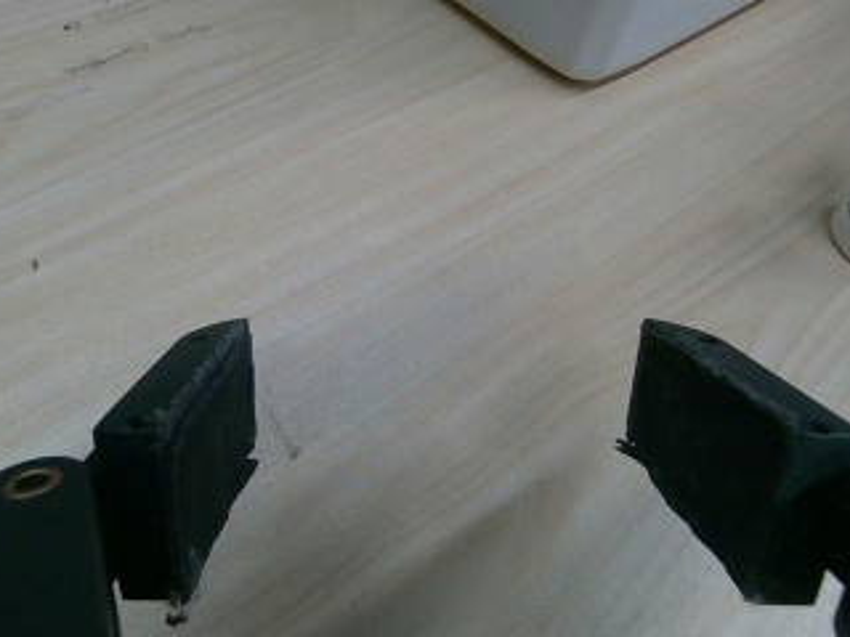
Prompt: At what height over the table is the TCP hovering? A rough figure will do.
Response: 0.03 m

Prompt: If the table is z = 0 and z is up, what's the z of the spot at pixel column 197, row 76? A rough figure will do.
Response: 0.00 m

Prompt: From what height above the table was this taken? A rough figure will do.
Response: 0.13 m

